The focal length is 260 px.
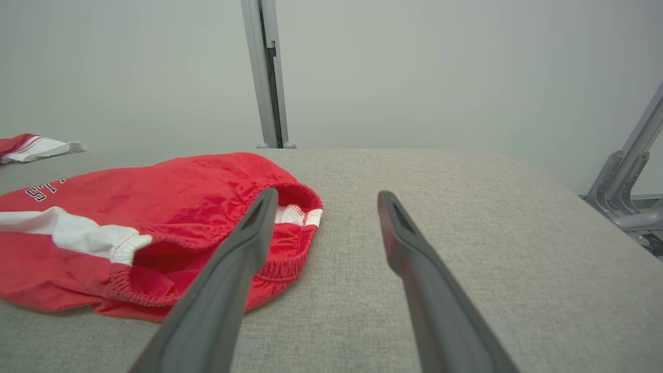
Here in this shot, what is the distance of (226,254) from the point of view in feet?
0.24

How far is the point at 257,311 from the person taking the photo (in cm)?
17.6

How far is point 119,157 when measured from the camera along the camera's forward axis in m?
0.41

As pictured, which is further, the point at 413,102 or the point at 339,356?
the point at 413,102

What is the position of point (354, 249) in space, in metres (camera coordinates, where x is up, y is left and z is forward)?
(-0.056, -0.021, 0.220)

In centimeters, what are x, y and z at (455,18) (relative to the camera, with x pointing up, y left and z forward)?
(36.6, -27.8, 55.2)

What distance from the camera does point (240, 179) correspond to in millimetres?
258

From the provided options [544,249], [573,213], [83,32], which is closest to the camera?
[544,249]

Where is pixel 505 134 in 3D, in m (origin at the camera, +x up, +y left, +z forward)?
(0.136, -0.481, 0.688)

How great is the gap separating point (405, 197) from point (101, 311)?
280 millimetres

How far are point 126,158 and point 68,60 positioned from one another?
1.593ft

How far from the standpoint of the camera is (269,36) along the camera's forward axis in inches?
23.12

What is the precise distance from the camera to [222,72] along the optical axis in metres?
0.63

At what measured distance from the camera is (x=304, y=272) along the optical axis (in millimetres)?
201

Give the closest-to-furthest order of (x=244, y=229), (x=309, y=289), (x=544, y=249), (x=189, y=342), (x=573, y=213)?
(x=189, y=342) → (x=244, y=229) → (x=309, y=289) → (x=544, y=249) → (x=573, y=213)

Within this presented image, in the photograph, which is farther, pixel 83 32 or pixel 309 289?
pixel 83 32

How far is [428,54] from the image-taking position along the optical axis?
593mm

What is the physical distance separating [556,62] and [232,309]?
2.754 feet

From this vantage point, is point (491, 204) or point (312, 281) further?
point (491, 204)

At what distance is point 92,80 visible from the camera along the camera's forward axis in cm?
64.0

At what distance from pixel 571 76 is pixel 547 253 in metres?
0.65

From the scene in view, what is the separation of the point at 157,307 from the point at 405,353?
0.16 meters

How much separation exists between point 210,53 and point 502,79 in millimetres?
716
